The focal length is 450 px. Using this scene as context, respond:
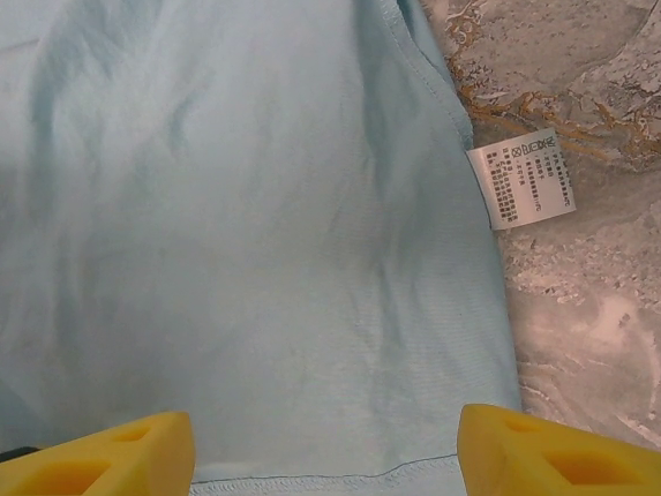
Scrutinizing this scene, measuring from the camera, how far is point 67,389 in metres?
0.230

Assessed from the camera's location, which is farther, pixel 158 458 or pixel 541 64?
pixel 541 64

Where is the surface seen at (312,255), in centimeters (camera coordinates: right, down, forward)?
(-0.8, 0.3, 19.2)

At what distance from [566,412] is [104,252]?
21.6cm

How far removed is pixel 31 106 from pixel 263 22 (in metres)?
0.133

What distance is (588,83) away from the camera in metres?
0.163

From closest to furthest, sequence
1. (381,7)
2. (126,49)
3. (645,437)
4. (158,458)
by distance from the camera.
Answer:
(158,458) → (645,437) → (381,7) → (126,49)

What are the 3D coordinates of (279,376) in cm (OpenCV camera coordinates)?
(-2.2, 5.7, 19.6)

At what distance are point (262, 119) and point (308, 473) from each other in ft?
0.511

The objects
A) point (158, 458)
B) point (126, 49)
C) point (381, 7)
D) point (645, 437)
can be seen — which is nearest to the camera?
point (158, 458)

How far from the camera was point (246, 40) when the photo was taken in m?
0.197

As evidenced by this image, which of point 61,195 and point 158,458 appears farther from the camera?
point 61,195

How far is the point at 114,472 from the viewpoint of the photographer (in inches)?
2.57

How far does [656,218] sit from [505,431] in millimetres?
122

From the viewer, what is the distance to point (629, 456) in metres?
0.068

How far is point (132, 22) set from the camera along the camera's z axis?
0.691 ft

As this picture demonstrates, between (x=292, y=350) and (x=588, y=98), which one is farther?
(x=292, y=350)

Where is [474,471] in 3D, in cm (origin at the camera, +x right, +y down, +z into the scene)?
(2.8, 4.3, 8.6)

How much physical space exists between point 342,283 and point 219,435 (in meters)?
0.093

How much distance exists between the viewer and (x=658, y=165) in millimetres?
157

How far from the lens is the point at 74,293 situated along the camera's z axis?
0.747ft

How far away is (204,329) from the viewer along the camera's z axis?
0.207m

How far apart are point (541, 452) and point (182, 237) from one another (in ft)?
0.581
